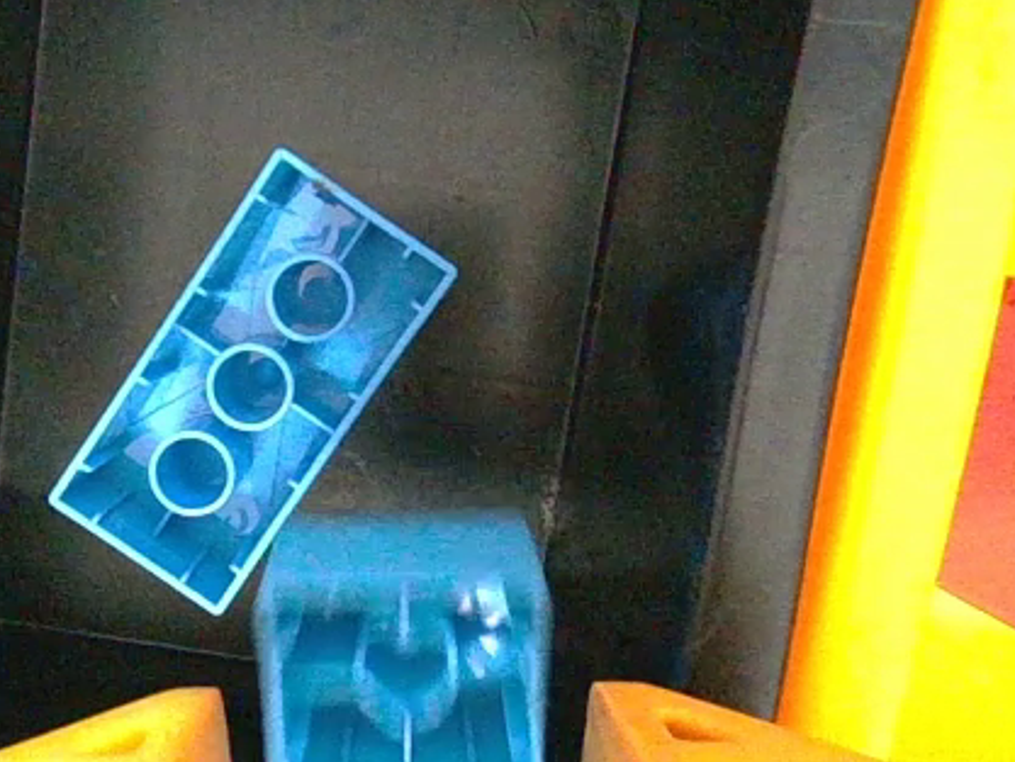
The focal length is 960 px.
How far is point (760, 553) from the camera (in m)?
0.09
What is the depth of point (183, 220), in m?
0.16
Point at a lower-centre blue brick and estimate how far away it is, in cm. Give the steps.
Pixel: (405, 646)
Opposite edges: (261, 682), (546, 682)
Span in the image = 546 − 261 = 285 px
True span ≈ 3.8 cm
Distance from the camera = focal length × true span ÷ span in the image = 960 × 3.8 ÷ 285 = 12.8 cm
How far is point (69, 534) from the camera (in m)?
0.17
